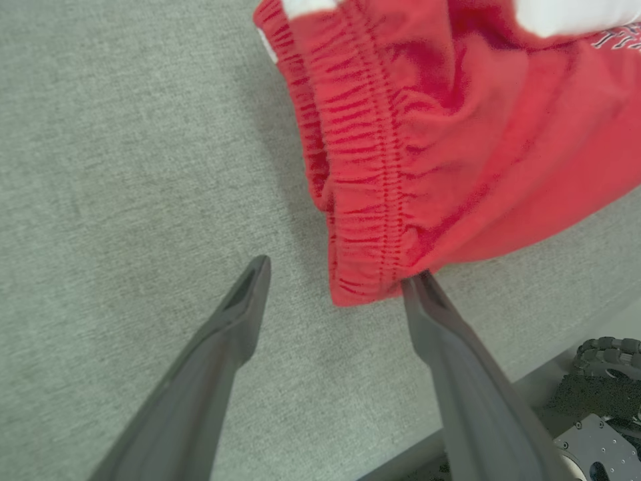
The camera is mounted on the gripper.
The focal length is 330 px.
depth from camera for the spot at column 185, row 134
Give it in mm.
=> 121
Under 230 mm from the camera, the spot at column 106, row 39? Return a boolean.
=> True
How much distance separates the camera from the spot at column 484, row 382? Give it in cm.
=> 6.3
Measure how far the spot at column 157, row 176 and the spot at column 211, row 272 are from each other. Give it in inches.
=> 1.6
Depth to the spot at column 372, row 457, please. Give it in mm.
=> 126
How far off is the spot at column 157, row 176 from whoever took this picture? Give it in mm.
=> 117
